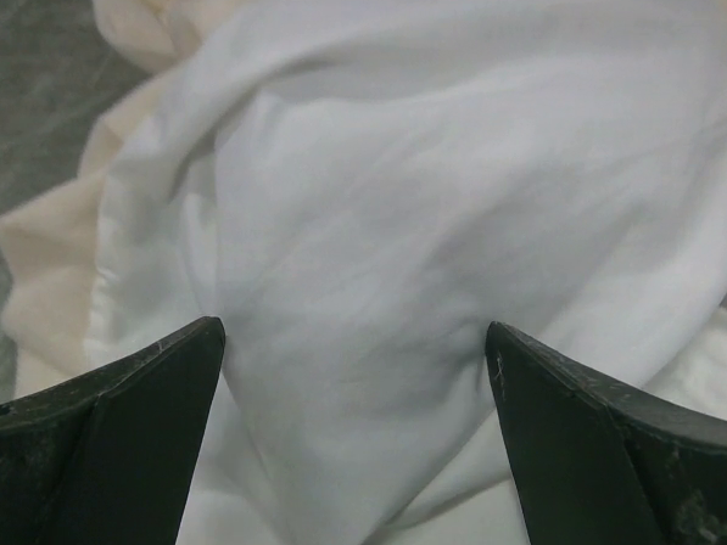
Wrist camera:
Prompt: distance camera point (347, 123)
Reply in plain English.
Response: That's 15.1 cm.

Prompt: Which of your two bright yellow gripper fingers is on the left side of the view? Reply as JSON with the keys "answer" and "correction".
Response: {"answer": null, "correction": "The gripper fingers are not bright yellow; both are dark, nearly black, with one on the left and one on the right."}

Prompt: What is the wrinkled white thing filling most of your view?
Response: It is a crumpled piece of white fabric.

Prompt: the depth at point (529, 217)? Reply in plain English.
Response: Around 14.5 cm.

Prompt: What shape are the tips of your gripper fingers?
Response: Tapered with rounded corners

